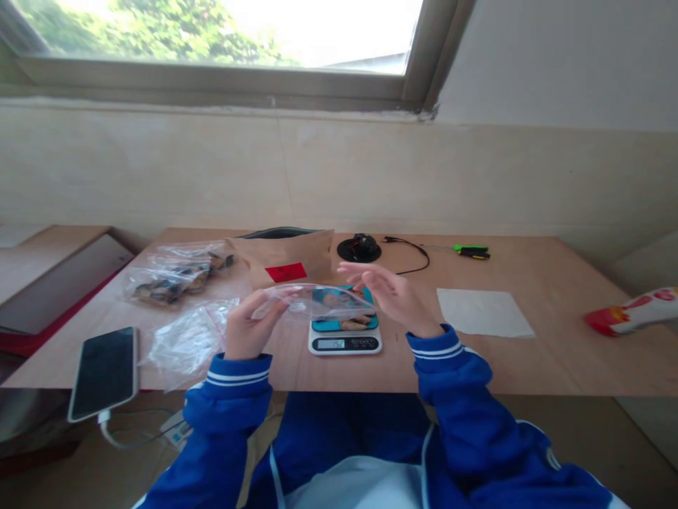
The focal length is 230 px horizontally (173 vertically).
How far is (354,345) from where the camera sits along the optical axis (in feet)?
1.349

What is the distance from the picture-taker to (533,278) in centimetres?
56.7

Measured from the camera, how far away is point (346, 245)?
25.38 inches

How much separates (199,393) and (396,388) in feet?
0.965

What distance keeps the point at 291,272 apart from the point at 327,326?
148mm

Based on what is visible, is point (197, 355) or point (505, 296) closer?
point (197, 355)

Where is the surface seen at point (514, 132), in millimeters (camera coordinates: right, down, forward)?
(370, -342, 478)

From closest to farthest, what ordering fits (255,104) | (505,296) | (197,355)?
(197,355)
(255,104)
(505,296)

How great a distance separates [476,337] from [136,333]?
64.8cm

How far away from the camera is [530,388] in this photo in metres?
0.366

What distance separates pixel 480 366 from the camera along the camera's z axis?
0.259 meters

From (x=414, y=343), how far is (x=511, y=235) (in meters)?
0.641

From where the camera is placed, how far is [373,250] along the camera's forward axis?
1.981ft

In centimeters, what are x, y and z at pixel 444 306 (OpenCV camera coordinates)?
(23.4, 15.5, 49.9)

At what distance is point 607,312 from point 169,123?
100.4cm

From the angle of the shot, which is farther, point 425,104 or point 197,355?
point 425,104

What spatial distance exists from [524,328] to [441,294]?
17.4 cm

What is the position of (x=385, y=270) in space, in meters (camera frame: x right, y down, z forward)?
(0.058, 0.027, 0.281)

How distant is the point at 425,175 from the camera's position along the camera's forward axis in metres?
0.541

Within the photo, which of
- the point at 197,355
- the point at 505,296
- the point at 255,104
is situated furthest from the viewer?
the point at 505,296

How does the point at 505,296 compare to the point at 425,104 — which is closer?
the point at 425,104

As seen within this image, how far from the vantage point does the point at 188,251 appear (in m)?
0.541

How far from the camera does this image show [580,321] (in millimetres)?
478
